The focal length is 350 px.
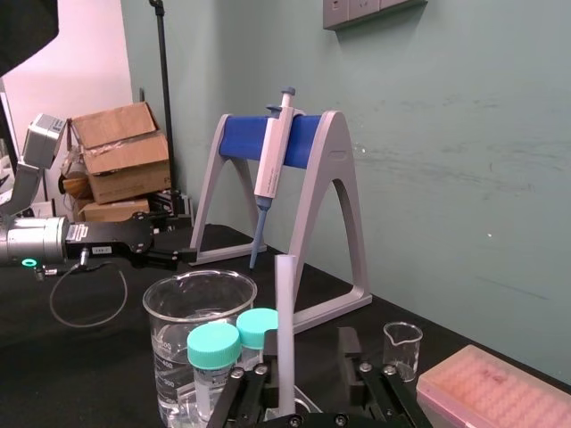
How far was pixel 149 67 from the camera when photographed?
203.0cm

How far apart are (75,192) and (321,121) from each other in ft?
6.595

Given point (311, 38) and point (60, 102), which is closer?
point (311, 38)

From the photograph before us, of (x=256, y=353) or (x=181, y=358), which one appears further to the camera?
(x=181, y=358)

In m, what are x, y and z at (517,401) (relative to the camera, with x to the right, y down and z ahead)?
(0.177, 0.142, 0.271)

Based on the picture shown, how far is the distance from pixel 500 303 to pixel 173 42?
169.8 centimetres

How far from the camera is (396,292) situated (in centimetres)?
85.0

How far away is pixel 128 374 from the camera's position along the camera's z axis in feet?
1.218

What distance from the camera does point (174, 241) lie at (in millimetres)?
793

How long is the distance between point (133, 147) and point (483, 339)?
1.646 meters

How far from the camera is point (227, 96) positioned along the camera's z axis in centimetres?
133.9

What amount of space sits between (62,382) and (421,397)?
1.148 ft

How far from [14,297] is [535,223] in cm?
84.4

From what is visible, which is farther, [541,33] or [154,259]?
[541,33]

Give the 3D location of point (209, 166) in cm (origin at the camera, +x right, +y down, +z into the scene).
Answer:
(-14.4, -9.6, 63.3)

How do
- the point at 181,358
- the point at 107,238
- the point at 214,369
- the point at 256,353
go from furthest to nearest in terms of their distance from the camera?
the point at 107,238 → the point at 181,358 → the point at 256,353 → the point at 214,369

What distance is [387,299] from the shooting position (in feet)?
2.872

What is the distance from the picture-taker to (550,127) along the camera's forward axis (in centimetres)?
54.9

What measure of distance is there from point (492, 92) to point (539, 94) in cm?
7.3

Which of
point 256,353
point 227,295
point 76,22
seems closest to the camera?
point 256,353

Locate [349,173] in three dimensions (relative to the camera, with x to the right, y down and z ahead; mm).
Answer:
(75, -58, 440)

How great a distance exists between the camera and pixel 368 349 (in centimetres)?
41.7

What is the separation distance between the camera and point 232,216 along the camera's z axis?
151.1 cm
